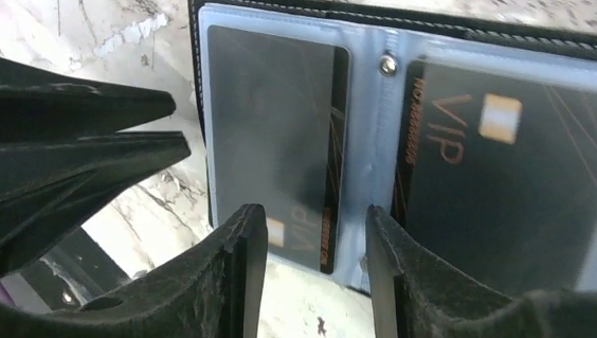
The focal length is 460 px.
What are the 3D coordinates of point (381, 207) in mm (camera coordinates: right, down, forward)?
(27, 12, 147)

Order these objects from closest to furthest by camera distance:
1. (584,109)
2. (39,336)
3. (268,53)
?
(39,336), (584,109), (268,53)

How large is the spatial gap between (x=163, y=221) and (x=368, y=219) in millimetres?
143

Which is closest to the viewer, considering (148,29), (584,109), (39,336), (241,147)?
(39,336)

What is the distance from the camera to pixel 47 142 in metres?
0.142

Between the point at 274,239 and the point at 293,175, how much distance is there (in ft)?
0.108

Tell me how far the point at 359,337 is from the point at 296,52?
117 mm

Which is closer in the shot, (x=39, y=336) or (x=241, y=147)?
(x=39, y=336)

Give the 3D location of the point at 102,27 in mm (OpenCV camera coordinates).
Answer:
(-89, -65, 214)

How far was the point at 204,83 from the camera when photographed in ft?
0.556

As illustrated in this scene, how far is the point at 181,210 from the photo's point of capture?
23.0 centimetres

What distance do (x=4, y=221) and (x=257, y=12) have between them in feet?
0.345

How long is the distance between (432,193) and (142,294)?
8.4 cm

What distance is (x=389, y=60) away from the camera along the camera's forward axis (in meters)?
0.129

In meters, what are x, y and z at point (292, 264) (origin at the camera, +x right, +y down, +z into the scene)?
(-0.002, 0.037, 0.182)

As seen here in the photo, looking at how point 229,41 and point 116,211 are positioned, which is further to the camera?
point 116,211

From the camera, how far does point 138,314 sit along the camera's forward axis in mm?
63

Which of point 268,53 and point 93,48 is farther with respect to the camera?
point 93,48

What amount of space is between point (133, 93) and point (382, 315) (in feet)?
0.388

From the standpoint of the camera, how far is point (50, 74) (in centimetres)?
15.0

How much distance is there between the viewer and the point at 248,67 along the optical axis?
0.512ft

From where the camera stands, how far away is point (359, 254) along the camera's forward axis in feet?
0.539

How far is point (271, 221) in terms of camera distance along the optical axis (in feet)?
0.586
